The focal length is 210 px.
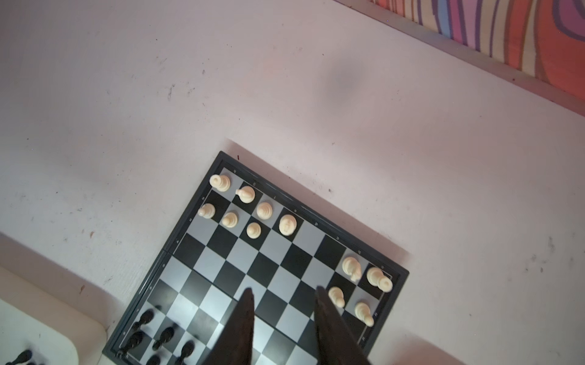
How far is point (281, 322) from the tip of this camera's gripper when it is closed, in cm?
15.9

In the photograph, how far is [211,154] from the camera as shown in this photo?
26.6cm

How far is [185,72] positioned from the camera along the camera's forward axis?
278mm

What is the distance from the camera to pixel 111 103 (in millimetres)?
279

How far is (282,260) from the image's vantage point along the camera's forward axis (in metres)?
0.229

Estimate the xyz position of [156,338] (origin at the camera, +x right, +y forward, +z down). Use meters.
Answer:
(-0.140, 0.229, 0.165)

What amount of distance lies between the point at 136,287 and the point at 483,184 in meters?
0.442

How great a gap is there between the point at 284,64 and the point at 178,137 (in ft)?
0.549

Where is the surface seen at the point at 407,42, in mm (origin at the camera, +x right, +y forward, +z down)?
(165, 269, -172)

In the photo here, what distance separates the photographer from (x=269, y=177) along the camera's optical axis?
0.259m

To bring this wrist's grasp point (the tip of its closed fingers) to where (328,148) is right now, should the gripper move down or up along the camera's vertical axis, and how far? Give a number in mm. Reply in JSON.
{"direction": "up", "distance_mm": 90}

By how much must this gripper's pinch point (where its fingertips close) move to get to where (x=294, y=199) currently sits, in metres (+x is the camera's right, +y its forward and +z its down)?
(0.014, 0.138, -0.031)

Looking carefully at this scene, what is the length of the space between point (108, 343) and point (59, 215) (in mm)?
166

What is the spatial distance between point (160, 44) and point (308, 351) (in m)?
0.406

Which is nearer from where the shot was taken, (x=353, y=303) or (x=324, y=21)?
(x=353, y=303)

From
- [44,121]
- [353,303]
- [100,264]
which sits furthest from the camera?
[44,121]

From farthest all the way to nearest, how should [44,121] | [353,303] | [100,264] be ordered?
[44,121] > [100,264] > [353,303]

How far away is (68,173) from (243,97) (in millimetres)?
252

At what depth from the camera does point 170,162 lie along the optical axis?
0.877 ft

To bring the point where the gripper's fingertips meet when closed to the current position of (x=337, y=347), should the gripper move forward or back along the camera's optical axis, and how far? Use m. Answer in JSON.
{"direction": "back", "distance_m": 0.034}

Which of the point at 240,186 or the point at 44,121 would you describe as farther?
the point at 44,121

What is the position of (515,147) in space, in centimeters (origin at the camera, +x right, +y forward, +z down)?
(28.5, 25.0, -3.9)

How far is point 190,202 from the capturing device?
23.9 centimetres

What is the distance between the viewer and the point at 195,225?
0.780 feet

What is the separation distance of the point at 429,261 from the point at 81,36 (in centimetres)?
54.0

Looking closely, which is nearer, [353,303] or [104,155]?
[353,303]

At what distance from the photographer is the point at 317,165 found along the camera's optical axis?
10.16 inches
